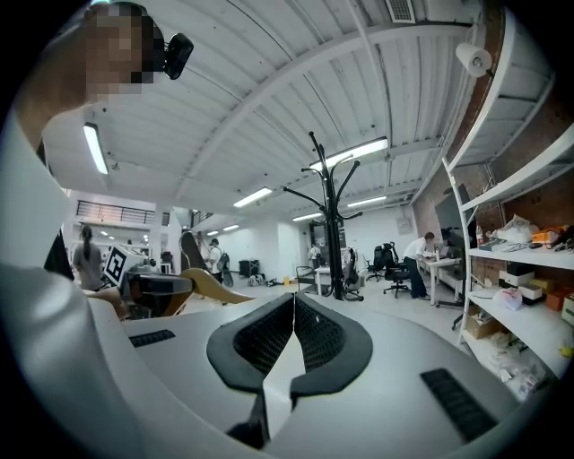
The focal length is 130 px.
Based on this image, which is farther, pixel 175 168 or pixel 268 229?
pixel 268 229

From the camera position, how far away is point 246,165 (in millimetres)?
2405

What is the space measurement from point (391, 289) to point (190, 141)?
4832 millimetres

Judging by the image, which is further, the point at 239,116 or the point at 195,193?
the point at 195,193

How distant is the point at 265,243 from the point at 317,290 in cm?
248.8

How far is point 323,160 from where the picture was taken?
57.0cm

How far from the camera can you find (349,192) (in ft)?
13.32

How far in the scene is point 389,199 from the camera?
4.07 meters

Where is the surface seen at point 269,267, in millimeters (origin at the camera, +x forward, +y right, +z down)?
(4755, -813, 1433)

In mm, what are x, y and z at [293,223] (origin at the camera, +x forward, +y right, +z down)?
(5104, 70, -173)

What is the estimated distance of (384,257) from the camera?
2.87 m

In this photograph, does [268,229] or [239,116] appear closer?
[239,116]

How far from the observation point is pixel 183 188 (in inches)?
99.42

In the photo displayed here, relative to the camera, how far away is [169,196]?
115.72 inches

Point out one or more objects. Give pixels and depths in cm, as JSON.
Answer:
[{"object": "rack", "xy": [331, 223], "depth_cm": 55.1}]

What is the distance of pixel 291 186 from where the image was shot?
3260mm

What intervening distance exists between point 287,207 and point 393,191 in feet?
11.71

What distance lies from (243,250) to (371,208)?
17.038 ft
